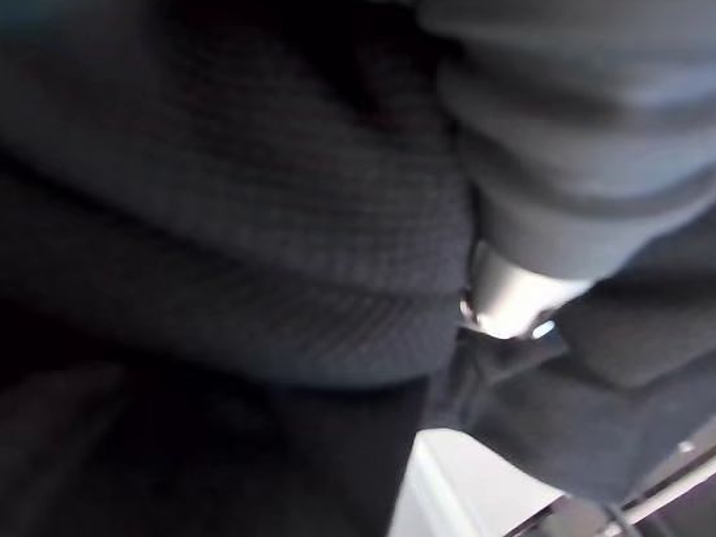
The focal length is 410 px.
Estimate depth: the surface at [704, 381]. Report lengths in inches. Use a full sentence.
In camera coordinates, the surface at [704, 381] has a depth of 3.9 inches.
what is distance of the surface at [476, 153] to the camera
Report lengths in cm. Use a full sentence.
The surface at [476, 153] has a depth from the camera of 6.3 centimeters.
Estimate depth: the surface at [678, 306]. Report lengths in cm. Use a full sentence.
The range from the camera to the surface at [678, 306] is 8.1 centimeters.
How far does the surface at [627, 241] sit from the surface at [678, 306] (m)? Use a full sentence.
The direct distance between the surface at [678, 306] and the surface at [627, 241] works out to 0.033 meters.
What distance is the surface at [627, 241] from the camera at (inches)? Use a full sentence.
The depth of the surface at [627, 241] is 2.4 inches.
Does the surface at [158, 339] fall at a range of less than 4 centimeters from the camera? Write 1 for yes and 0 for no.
0
